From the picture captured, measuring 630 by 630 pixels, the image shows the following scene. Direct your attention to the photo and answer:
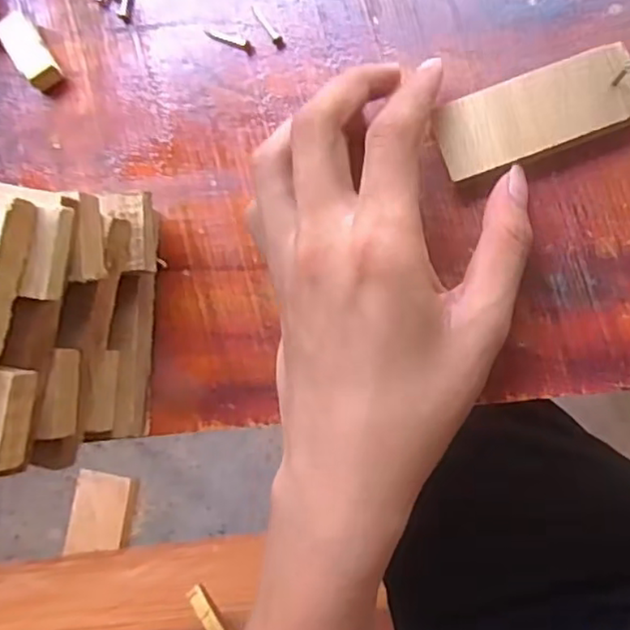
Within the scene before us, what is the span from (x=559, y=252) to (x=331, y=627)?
0.551 ft

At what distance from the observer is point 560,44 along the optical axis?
0.833 feet

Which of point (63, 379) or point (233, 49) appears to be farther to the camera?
point (233, 49)

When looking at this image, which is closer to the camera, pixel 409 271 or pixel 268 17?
pixel 409 271

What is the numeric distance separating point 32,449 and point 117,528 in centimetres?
112.5

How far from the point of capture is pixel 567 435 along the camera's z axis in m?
0.453

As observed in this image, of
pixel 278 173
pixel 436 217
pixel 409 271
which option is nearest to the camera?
pixel 409 271

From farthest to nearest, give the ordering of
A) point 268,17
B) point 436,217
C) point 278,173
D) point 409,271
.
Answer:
1. point 268,17
2. point 436,217
3. point 278,173
4. point 409,271

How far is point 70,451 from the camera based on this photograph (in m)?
0.272

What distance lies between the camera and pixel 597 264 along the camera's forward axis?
0.244 m

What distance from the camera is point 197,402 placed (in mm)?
291

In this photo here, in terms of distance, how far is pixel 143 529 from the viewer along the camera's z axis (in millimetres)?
1299

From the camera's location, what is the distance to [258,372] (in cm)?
28.3

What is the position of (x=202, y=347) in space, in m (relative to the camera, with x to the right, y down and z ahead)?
(-0.045, 0.013, 0.292)

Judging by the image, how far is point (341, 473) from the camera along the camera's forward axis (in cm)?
22.6

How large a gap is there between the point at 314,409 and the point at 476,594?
28.0cm

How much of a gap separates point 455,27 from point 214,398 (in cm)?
19.2

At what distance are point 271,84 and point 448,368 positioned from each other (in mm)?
155

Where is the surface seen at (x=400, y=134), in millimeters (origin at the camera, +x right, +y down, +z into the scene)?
(31, -64, 221)

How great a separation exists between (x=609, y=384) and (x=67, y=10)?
0.303 meters

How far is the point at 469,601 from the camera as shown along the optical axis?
1.417ft

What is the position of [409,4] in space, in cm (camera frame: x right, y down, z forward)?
(4.3, -13.9, 27.6)

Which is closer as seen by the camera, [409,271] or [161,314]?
[409,271]
